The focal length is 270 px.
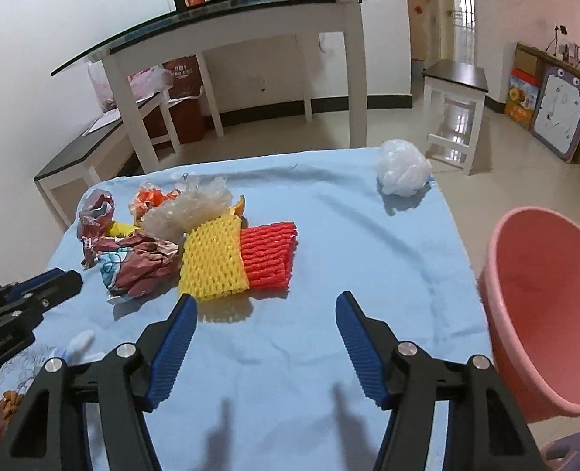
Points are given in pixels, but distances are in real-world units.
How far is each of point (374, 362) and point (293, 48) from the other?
180.3 cm

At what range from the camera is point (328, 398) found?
0.478 feet

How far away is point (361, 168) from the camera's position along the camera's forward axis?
30.8cm

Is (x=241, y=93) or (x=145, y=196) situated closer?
(x=145, y=196)

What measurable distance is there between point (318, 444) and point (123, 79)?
2.488ft

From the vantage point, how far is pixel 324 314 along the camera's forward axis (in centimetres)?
19.3

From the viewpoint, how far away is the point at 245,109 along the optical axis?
165.5 cm

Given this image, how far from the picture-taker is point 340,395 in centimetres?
14.6

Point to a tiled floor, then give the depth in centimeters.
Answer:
[400, 125], 150.9 centimeters

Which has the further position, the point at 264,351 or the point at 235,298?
the point at 235,298

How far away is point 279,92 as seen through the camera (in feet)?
5.276

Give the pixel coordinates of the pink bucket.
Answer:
(553, 312)

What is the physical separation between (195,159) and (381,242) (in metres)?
1.433

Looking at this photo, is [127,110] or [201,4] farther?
[127,110]

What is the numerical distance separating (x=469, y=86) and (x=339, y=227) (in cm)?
109.6

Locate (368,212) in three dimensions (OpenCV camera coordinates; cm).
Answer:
(8.0, -2.3, 26.3)

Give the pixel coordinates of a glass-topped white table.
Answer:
(225, 29)

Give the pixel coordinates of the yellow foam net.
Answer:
(213, 261)

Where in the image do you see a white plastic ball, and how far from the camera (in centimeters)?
(403,168), 24.3 centimeters

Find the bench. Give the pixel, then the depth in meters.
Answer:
[457,76], 0.909 meters

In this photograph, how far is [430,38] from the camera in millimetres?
2178

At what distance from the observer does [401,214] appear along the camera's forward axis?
25.4cm

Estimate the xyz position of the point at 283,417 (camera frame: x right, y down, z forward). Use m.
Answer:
(-0.002, 0.114, 0.140)
